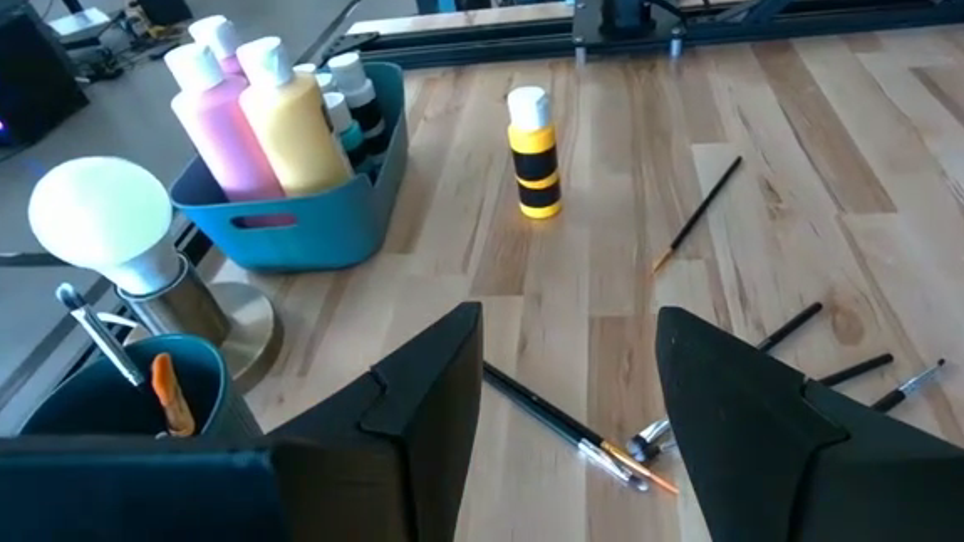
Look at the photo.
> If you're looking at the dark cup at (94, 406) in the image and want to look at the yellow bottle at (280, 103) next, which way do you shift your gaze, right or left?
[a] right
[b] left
a
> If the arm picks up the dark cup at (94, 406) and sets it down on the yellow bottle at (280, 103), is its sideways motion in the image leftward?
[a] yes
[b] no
b
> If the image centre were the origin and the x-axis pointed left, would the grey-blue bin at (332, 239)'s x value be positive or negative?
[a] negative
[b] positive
b
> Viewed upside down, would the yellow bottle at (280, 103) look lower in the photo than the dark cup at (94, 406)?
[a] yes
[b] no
a
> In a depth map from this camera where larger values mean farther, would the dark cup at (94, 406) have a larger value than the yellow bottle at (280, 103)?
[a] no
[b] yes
a
